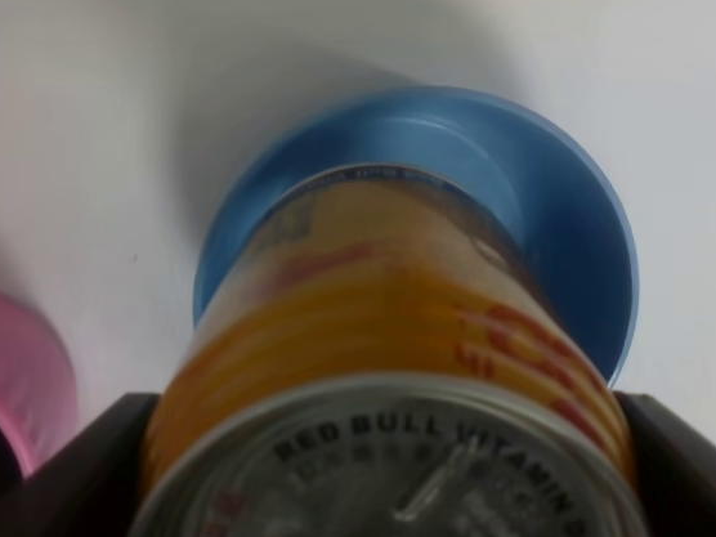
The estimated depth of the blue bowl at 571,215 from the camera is 0.221 meters.
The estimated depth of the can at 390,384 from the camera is 0.075 meters.
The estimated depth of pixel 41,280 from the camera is 0.244 meters.
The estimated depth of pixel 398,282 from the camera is 0.091 meters.
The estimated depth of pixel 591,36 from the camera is 0.240 meters.
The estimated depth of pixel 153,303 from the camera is 0.250 meters.
